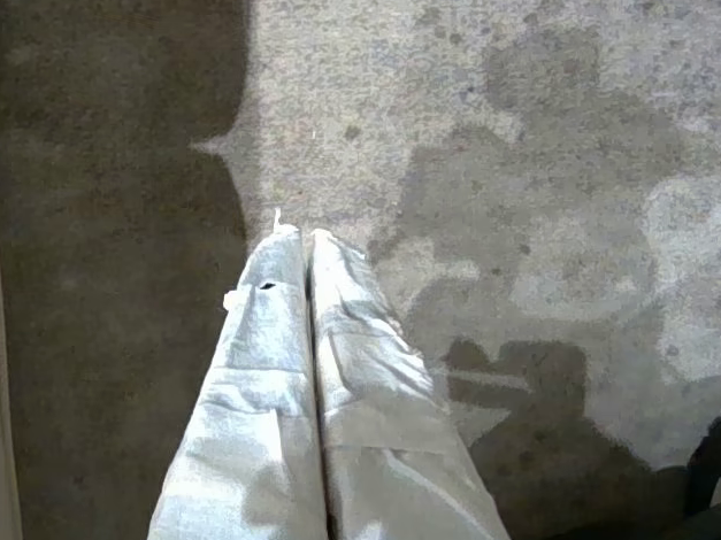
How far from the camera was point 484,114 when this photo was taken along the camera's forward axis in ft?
1.652

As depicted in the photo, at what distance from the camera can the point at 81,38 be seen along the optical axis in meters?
0.462

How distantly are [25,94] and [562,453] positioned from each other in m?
0.443

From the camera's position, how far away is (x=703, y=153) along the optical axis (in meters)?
0.524

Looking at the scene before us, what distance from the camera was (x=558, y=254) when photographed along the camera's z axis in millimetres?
525

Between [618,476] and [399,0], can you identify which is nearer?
[399,0]

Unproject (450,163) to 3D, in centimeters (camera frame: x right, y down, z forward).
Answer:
(5.5, -6.9, 50.7)

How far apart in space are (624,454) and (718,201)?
18.2 cm

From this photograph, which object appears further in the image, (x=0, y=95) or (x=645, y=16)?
(x=645, y=16)

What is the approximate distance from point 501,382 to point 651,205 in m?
0.151

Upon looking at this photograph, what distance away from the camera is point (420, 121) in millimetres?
500

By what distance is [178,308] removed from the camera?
1.635 ft

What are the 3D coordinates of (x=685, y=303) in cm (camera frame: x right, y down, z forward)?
(21.3, 2.4, 54.1)

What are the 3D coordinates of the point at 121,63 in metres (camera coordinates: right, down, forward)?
(-0.155, -0.134, 0.468)

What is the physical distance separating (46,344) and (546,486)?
36.8 centimetres

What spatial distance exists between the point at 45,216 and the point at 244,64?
0.546ft

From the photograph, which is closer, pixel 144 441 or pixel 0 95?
pixel 0 95

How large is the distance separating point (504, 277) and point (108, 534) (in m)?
0.338

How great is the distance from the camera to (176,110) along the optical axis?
47.7 centimetres

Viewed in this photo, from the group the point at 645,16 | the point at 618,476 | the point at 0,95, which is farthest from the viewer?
the point at 618,476

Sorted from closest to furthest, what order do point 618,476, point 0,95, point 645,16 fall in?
point 0,95 < point 645,16 < point 618,476

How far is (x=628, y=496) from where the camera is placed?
22.15 inches

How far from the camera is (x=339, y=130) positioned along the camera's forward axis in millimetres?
494
